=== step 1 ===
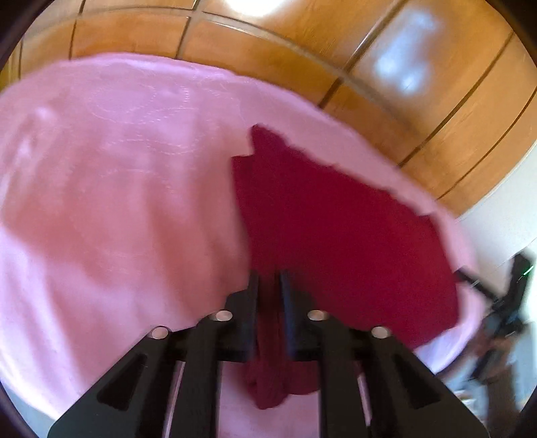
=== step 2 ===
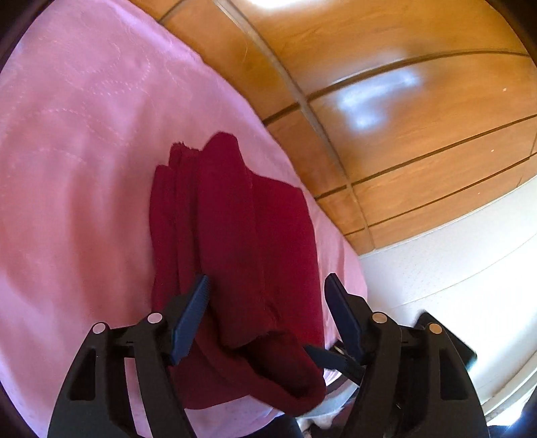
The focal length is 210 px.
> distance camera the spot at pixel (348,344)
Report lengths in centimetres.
7.1
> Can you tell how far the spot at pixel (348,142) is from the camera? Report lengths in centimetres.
56.9
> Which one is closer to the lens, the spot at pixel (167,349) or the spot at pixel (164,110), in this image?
spot at pixel (167,349)
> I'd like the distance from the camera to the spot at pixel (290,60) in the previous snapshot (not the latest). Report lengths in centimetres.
37.3
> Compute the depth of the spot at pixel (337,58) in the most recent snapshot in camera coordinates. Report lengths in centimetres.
35.1
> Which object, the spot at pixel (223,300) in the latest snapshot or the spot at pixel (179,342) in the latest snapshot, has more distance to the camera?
spot at pixel (223,300) in the latest snapshot
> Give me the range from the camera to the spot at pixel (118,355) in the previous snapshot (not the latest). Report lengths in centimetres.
7.8
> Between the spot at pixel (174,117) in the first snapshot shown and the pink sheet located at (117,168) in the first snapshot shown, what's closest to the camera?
pink sheet located at (117,168) in the first snapshot shown
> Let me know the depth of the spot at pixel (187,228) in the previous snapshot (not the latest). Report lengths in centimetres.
15.3
